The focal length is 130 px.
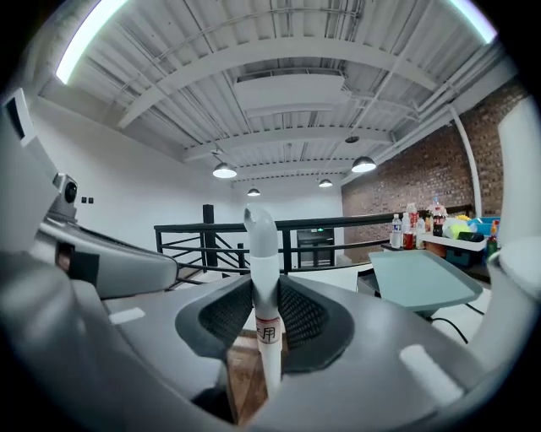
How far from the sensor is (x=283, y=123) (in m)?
2.472

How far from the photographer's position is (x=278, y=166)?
15.265ft

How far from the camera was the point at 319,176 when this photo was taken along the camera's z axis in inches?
228.83

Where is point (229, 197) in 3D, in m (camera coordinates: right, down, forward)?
(-1.789, -0.743, 5.772)

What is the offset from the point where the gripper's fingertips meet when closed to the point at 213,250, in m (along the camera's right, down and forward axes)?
(-0.483, 0.274, 0.969)

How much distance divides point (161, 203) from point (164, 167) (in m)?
0.869

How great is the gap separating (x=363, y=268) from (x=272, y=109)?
2280 mm

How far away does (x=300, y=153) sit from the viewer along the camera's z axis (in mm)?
3925

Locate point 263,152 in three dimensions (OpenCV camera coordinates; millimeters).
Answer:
(-149, -1940, 3792)

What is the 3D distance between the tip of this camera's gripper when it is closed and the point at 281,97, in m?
2.193

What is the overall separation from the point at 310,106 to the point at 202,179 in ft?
12.104

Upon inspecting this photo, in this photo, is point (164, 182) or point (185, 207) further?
point (185, 207)

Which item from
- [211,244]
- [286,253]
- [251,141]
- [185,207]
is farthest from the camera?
[185,207]

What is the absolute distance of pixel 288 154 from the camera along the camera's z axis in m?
4.040

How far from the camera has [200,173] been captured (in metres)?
3.797

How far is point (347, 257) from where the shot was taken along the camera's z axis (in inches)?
200.73

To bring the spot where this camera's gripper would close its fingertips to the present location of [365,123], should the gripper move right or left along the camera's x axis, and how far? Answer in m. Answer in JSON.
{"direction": "right", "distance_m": 2.296}

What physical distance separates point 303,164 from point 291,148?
1.132 metres

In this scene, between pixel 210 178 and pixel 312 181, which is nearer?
pixel 210 178

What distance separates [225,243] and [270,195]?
366.5cm

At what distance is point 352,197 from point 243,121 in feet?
16.885

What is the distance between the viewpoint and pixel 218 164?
2.500 m

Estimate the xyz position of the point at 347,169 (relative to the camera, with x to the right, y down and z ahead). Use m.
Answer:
(3.560, -2.021, 5.072)

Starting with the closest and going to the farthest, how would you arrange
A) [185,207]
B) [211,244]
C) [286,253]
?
[286,253]
[211,244]
[185,207]

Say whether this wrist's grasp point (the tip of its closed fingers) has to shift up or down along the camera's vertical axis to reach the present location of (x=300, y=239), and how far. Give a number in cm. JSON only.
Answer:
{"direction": "down", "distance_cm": 118.6}

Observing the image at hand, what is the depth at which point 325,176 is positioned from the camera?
5768 mm
